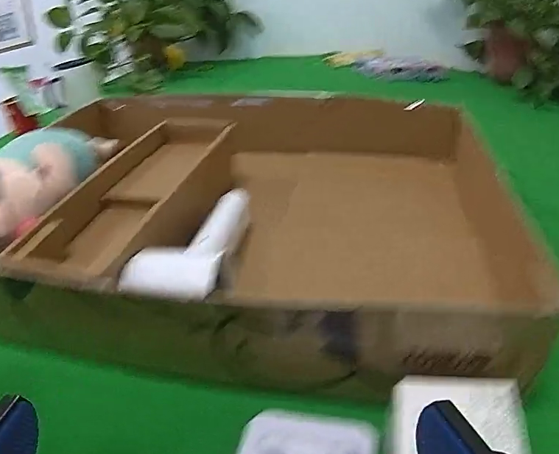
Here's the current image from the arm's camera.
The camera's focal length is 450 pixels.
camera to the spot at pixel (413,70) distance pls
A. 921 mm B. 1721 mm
A.
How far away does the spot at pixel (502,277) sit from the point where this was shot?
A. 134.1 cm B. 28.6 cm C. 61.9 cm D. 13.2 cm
B.
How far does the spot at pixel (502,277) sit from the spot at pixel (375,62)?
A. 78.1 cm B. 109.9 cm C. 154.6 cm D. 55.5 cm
A.
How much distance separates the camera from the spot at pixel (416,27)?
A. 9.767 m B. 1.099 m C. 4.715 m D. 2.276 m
B.
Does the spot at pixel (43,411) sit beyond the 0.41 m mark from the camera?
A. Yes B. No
B.
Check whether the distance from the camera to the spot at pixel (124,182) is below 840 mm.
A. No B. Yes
B.
